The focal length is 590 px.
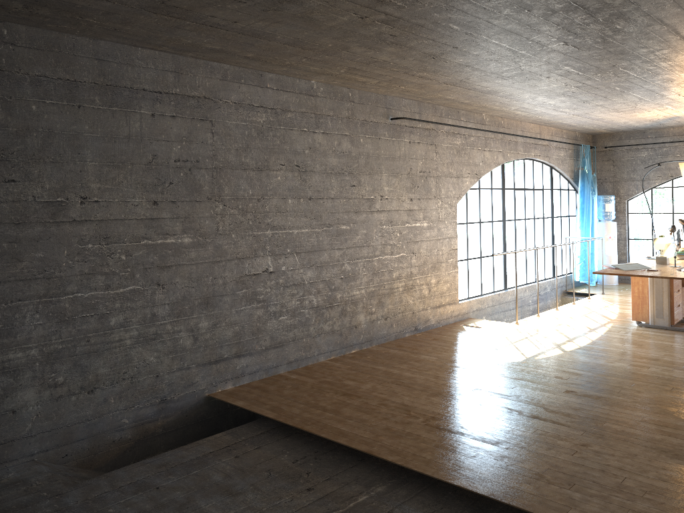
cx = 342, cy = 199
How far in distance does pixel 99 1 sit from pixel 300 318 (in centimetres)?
302

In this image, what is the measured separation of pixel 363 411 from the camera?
4005 millimetres

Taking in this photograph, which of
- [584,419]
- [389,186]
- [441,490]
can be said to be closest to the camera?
[441,490]

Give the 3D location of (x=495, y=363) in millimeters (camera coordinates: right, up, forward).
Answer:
(1334, -1425, 5109)

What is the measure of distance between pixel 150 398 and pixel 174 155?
1708 mm

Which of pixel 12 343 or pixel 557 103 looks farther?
pixel 557 103

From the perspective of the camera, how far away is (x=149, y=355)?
13.4 ft

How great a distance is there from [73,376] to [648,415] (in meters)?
3.69

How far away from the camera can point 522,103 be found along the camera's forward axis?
22.0 feet

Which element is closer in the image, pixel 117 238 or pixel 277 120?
pixel 117 238

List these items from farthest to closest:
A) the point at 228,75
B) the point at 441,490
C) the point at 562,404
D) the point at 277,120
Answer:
the point at 277,120
the point at 228,75
the point at 562,404
the point at 441,490

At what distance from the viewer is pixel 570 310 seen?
24.7 ft

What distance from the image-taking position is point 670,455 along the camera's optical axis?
323cm

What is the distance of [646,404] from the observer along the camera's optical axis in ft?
13.2

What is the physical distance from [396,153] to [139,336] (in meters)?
3.21

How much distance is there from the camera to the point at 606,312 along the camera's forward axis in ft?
23.9

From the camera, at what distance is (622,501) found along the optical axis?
2.74 m

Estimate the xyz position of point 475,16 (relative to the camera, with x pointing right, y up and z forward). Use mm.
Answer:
(800, 1093, 3524)

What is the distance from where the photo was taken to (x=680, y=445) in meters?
3.35

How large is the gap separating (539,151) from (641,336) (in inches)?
132

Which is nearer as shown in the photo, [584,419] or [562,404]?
[584,419]

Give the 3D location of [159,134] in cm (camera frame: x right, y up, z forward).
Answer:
(-129, 46, 417)

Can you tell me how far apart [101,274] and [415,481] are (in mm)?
2315
